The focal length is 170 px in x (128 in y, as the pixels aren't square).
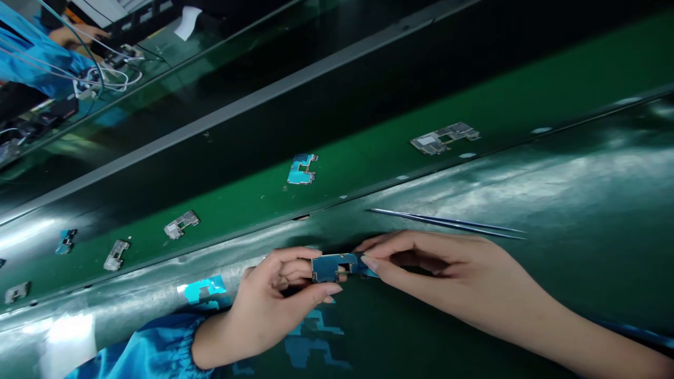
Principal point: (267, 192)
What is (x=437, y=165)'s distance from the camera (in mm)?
215

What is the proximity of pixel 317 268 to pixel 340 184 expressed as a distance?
147 mm

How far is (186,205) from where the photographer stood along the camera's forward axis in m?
0.315

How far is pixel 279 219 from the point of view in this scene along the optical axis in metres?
0.247

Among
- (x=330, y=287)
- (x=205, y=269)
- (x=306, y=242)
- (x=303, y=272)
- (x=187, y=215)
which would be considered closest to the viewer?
(x=330, y=287)

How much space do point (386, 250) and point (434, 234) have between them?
0.040 meters

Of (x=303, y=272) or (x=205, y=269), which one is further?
(x=205, y=269)

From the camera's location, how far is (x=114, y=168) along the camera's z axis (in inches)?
16.11

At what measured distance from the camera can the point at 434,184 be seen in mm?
202

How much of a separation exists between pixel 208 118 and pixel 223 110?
0.038 meters

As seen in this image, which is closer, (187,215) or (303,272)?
(303,272)

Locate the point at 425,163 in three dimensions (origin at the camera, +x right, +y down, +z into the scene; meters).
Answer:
(0.208, -0.051, 0.220)

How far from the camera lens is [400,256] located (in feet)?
0.571

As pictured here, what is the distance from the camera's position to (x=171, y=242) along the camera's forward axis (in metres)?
0.294

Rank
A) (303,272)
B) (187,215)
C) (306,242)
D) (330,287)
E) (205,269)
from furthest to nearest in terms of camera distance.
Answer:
(187,215)
(205,269)
(306,242)
(303,272)
(330,287)

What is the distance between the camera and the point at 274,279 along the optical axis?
159 mm

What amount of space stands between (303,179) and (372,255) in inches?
5.93

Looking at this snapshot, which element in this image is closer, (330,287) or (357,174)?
(330,287)

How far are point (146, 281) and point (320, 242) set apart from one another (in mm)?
290

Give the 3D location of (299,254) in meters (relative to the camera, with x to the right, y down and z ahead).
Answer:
(0.033, 0.081, 0.167)

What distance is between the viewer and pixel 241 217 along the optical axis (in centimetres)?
27.0

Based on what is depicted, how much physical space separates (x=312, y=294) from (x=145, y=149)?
0.476 meters

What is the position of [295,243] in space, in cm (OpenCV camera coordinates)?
(3.7, 9.0, 22.4)
